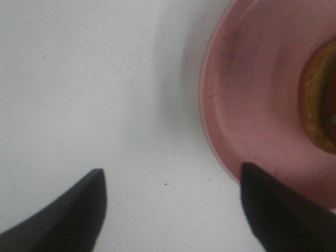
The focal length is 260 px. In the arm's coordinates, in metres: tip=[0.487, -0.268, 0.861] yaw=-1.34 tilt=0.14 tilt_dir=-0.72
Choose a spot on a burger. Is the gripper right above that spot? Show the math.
Burger: pixel (318, 100)
Going straight down, the gripper lands at: (151, 117)
Error right in the image ~ 0.127 m
Error up in the image ~ 0.020 m
Image right, in the arm's axes = (cos(yaw), sin(yaw)) = (cos(-1.34), sin(-1.34)) = (0.229, -0.973)
Image up, in the arm's axes = (-sin(yaw), cos(yaw)) = (0.973, 0.229)
Move = error right * image right + error up * image up = 0.127 * (0.229, -0.973) + 0.020 * (0.973, 0.229) = (0.049, -0.119) m
New position = tip + move = (0.487, -0.268) + (0.049, -0.119) = (0.536, -0.387) m
Length of the move = sqrt(0.049**2 + (-0.119)**2) = 0.129 m
Lined up (within 0.02 m)? 0.129 >= 0.02, so no
